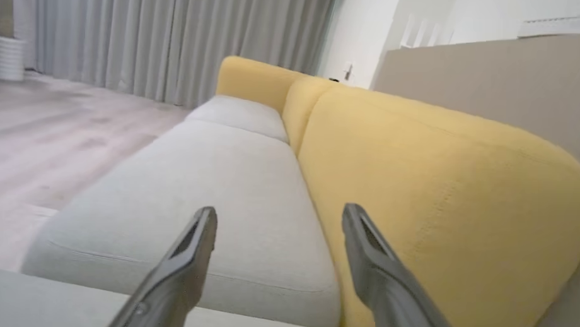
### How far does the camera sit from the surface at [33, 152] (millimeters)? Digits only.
1459

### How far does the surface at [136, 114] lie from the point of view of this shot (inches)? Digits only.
103.3

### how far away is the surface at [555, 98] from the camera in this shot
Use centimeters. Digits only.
63.6

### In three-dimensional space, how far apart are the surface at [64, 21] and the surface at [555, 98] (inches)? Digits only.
155.6

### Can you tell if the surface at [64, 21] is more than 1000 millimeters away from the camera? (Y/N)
Y.

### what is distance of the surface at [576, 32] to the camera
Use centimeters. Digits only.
64.2

